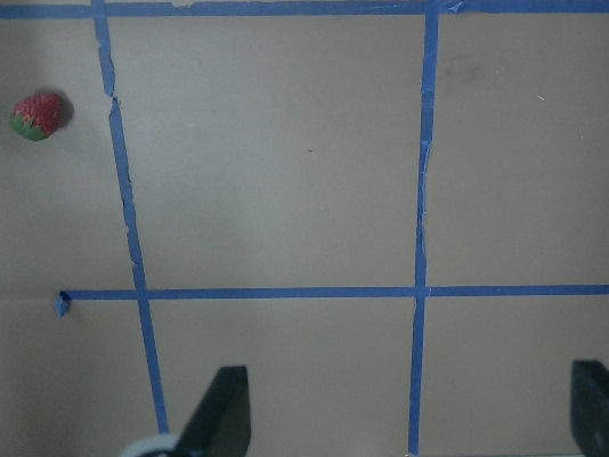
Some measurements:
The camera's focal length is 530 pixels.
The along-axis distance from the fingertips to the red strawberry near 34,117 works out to 22.9 centimetres.
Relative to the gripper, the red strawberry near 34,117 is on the left.
